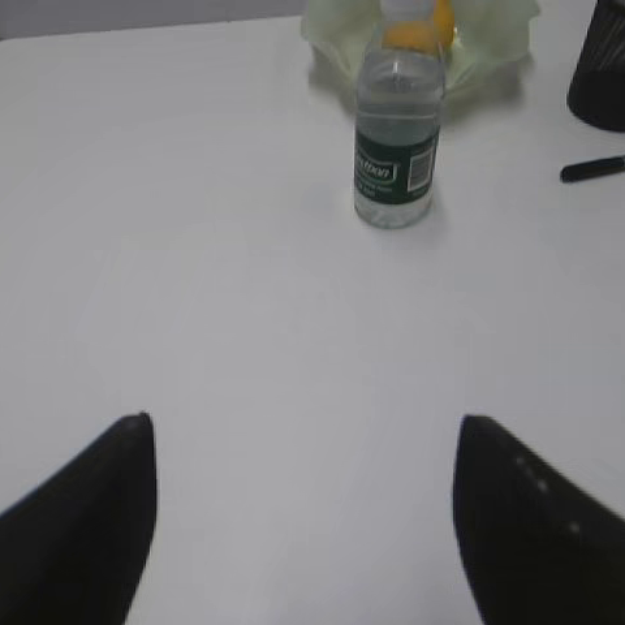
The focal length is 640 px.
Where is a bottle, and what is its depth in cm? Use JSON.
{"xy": [401, 72], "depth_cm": 39.4}
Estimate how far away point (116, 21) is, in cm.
66.6
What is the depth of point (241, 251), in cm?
46.9
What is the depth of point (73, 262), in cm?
47.1
